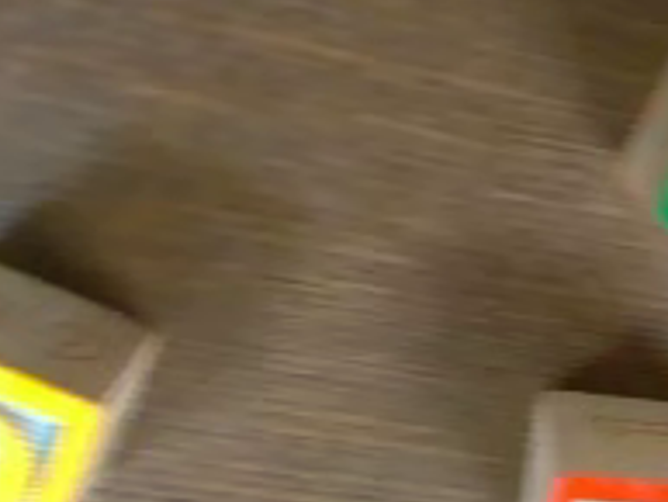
The estimated depth of point (60, 8) from the camera is 0.176 m.
Point (413, 164) has a depth from the camera of 0.176 m.
From where the picture was taken, point (576, 230) is about 0.175 m away.
In camera coordinates, point (382, 296) has a depth of 0.182 m.
Point (413, 164) and point (382, 296) sit about 0.022 m from each other.
Measured in 3D, the distance from point (603, 91) to point (389, 60) is 0.033 m.
From where the picture was taken, point (603, 91) is about 0.169 m away.
The distance from the camera to point (493, 413) comes out to 0.186 m.
